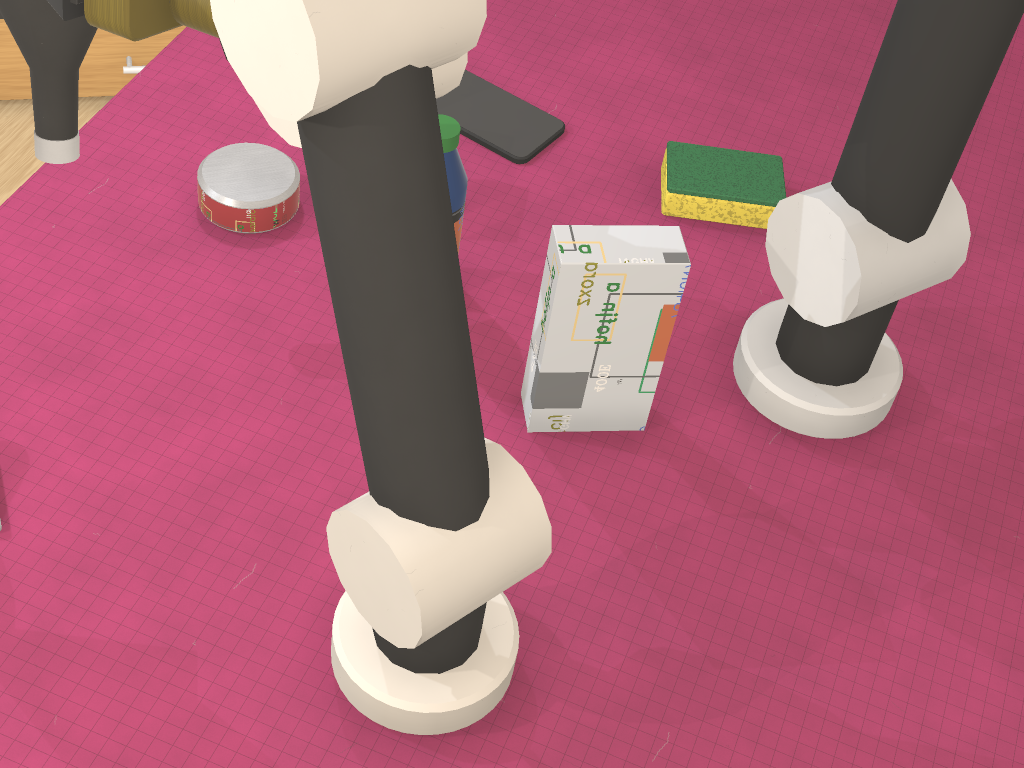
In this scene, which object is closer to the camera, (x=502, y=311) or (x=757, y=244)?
(x=502, y=311)

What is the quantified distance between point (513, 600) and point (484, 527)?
0.596 ft

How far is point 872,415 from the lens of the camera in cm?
116.5

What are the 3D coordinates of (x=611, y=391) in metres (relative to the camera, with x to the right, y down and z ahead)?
(0.074, 0.006, 1.119)

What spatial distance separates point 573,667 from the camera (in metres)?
1.00

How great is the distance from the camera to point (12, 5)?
0.95 metres

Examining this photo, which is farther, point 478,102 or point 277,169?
point 478,102

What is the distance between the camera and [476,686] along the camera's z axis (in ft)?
3.10

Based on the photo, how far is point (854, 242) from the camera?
3.412ft

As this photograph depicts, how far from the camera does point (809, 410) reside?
1151 millimetres

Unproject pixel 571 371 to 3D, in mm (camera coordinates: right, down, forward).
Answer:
(43, -9, 1097)

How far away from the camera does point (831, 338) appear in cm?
113.2

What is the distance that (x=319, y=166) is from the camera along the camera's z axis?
2.459 feet

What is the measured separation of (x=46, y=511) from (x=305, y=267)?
310mm

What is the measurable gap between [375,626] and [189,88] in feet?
2.19

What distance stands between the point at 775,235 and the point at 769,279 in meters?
0.19

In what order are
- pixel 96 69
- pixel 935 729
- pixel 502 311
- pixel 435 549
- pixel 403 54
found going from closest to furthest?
pixel 403 54, pixel 435 549, pixel 935 729, pixel 502 311, pixel 96 69
